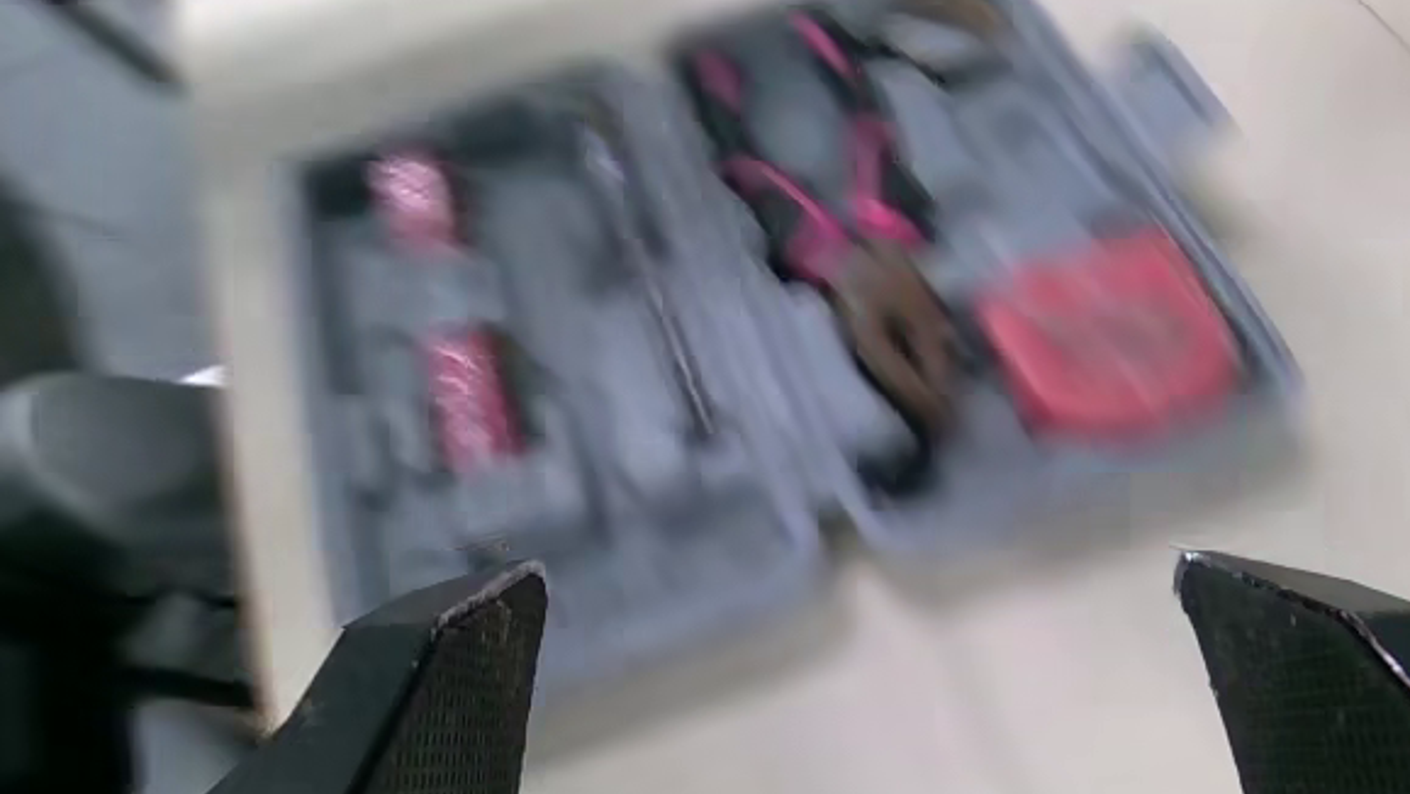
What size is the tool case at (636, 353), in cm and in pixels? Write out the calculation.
True size ≈ 25.3 cm
Endpoints: (312, 463), (1173, 173)
Apparent size = sqrt((1173 - 312)^2 + (463 - 173)^2) = 909 px
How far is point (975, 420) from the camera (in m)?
0.247
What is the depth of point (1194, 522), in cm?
23.5
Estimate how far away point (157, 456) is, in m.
0.375
